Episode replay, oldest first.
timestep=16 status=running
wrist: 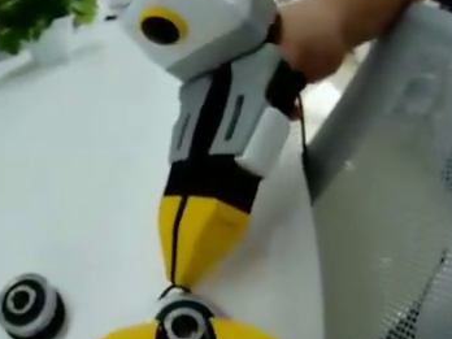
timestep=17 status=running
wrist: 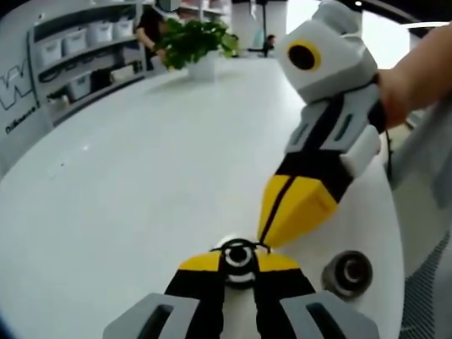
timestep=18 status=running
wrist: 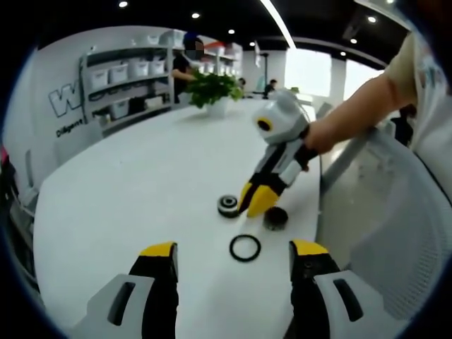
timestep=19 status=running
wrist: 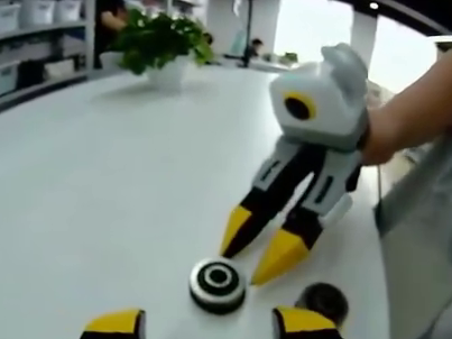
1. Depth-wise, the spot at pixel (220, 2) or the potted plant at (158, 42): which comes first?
The potted plant at (158, 42)
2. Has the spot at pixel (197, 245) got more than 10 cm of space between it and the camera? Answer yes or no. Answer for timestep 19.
Yes
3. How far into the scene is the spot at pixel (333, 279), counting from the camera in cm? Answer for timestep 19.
~18.6 cm
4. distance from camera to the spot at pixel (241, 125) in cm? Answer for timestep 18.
~70.4 cm
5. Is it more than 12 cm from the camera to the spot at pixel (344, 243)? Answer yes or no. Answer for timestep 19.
Yes
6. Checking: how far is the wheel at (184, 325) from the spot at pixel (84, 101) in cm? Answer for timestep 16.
~36.3 cm
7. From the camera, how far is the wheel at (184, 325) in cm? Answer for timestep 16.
~11.8 cm
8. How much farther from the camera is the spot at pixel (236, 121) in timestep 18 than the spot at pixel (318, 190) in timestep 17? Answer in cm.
69.7 cm
